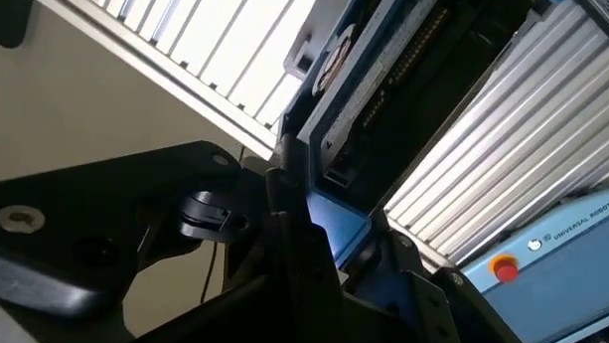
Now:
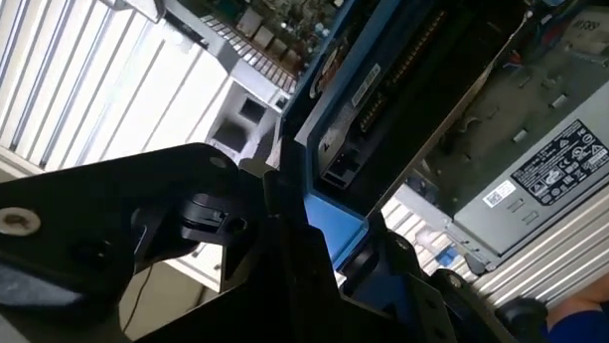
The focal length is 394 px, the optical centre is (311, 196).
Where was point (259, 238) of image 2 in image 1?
on the gripper
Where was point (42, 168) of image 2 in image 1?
[119, 24]
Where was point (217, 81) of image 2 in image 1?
out of view
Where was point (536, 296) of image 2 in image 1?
out of view
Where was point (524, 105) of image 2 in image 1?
out of view
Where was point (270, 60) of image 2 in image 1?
out of view
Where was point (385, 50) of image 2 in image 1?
moved
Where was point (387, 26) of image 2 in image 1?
moved
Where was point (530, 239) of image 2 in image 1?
out of view
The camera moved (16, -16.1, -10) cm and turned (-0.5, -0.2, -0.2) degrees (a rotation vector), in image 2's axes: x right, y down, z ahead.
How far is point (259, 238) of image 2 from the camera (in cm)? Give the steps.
Same point in image 1: it moves with the camera, so can't triangulate
Depth ~ 9.6 cm
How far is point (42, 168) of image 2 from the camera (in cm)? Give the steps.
Same point in image 1: (119, 24)
Lens distortion: small
Corrected for the turn = (119, 24) rotated by (0.5, 0.2, 0.2) degrees = (121, 20)
Parallax in y = 20 - 168 = -148 px
Pixels from centre = 20 - 196 = -176 px
Depth = (focal length * move down - pixels from centre * move ahead) / parallax = (394 * (-16.1) - (-176) * (-10)) / (-148) = (-6343.4 - 1760) / (-148) = -8103.4 / (-148) = 54.8 cm
